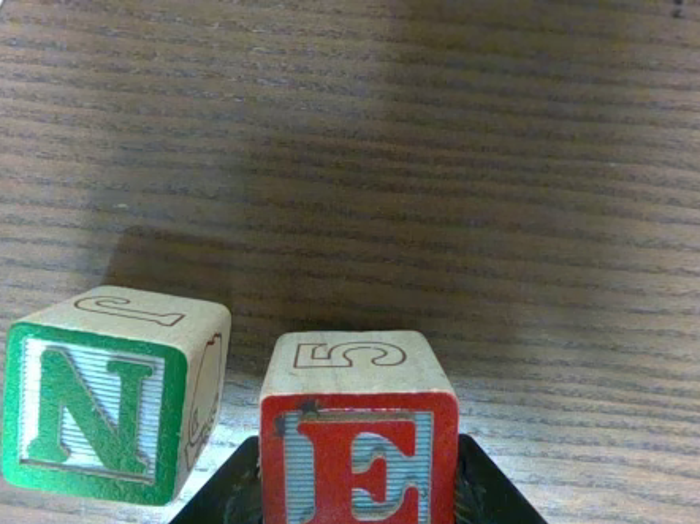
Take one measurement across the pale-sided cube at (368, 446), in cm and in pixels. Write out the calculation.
Actual size ≈ 3.0 cm
Endpoints: (262, 448), (457, 445)
Size in the image = √((457 - 262)² + (448 - 445)²) = 195 px
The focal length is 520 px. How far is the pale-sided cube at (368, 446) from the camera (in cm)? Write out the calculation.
Depth = focal length · actual size / size in the image = 520 · 3.0 / 195 = 8.0 cm
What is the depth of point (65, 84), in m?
0.102
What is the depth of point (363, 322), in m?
0.111
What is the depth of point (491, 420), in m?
0.115
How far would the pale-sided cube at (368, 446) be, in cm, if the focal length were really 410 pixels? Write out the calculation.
Depth = focal length · actual size / size in the image = 410 · 3.0 / 195 = 6.3 cm
